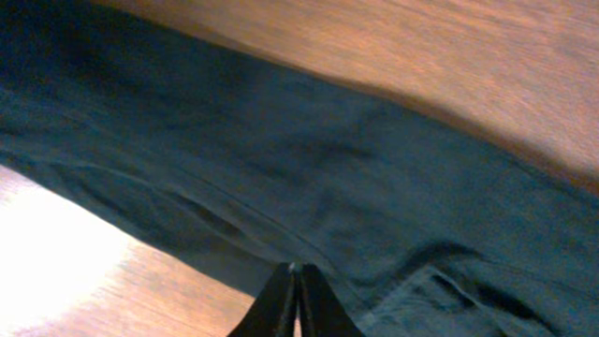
- What's the distance to point (371, 88) from the camera position? Tell me briefly.
- Looks like 17.6cm.
- Please estimate how far point (371, 88) lies from point (212, 200). Tell me briefly.
- About 11.5cm.
- point (51, 154) vs point (520, 145), which is further away
Tell me briefly.
- Point (51, 154), it's more distant.
- whats closer to the camera point (525, 65) or point (16, 62)
Tell me briefly.
- I'd say point (525, 65).
